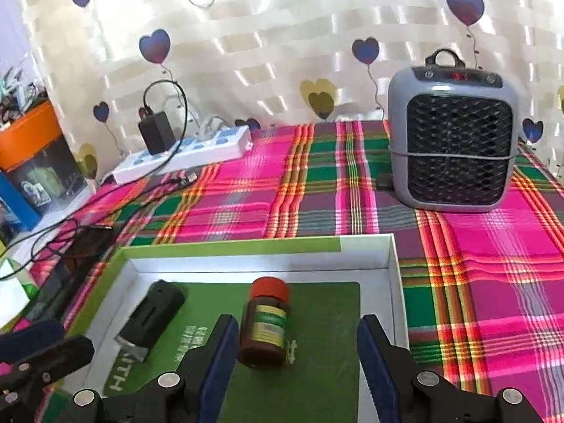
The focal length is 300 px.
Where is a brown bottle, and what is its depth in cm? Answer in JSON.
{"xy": [266, 312], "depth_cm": 17.9}
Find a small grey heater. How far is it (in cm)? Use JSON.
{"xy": [454, 117], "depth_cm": 19.2}
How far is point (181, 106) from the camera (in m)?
0.475
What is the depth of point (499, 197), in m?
0.220
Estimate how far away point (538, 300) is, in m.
0.167
